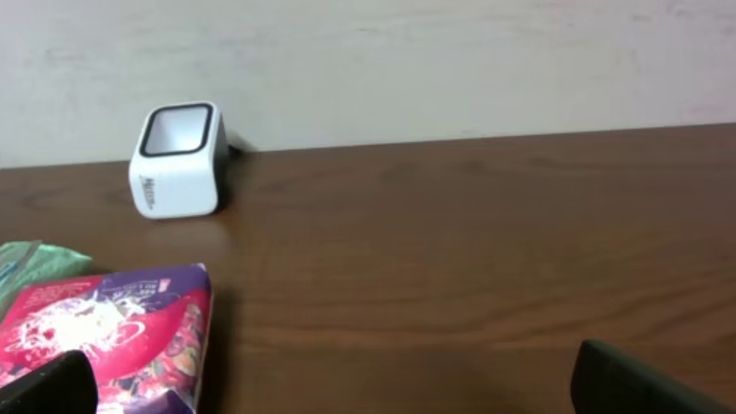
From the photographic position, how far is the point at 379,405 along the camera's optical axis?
27.7 cm

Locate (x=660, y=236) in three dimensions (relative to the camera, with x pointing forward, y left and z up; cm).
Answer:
(40.8, -23.8, -2.4)

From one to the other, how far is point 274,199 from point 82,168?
30.4cm

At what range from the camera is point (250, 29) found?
53.5 cm

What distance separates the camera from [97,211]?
50.2 centimetres

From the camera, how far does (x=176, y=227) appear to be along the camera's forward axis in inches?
18.29

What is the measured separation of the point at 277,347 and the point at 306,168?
0.278 m

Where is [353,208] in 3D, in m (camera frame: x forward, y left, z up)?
(0.476, 0.016, -0.002)

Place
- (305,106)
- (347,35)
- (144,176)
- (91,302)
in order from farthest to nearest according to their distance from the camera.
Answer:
(305,106) → (347,35) → (144,176) → (91,302)

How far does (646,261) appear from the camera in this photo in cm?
38.3

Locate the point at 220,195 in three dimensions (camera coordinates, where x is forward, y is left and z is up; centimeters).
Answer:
(47.9, 15.3, 1.2)

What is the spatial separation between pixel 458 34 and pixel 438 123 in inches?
4.13

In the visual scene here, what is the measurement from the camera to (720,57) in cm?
55.8

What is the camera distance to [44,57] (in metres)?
0.547

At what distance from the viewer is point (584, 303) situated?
345 mm

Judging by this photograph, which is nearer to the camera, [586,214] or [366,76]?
[586,214]

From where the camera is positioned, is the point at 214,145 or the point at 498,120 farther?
the point at 498,120

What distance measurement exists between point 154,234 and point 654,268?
43.4 centimetres

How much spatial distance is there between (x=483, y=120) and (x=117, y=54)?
448mm

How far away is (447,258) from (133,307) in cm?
24.2

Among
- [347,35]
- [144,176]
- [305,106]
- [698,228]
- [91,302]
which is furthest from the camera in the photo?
[305,106]

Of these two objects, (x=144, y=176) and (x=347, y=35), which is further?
(x=347, y=35)

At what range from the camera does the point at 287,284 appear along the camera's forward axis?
0.378 m
